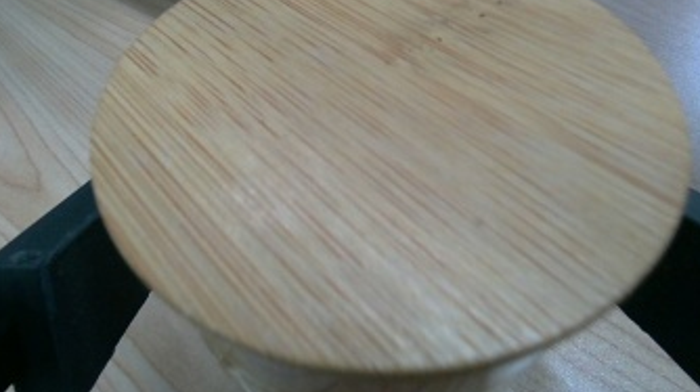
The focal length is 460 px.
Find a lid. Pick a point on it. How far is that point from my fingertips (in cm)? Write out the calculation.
Where the fingertips would meet: at (368, 177), depth ≈ 11.2 cm
Lid: at (392, 151), depth ≈ 5.9 cm
Ahead = object depth − fingertip depth = 5.9 − 11.2 = -5.3 cm
Right of the fingertips ≈ -0.1 cm
Down from the fingertips ≈ -0.6 cm
Total distance = √(ahead² + right² + down²) = √((-5.3)² + (-0.1)² + (-0.6)²) = 5.3 cm
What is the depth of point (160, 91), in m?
0.069
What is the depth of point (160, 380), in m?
0.121
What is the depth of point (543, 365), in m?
0.118
